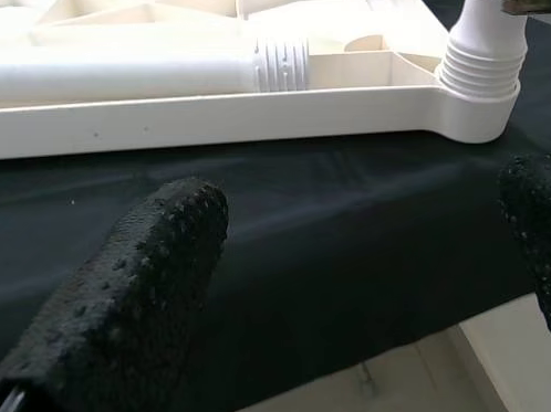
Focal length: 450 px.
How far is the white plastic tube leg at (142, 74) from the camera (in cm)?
25.4
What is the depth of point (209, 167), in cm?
25.3
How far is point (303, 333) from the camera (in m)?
0.238
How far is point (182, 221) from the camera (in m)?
0.078
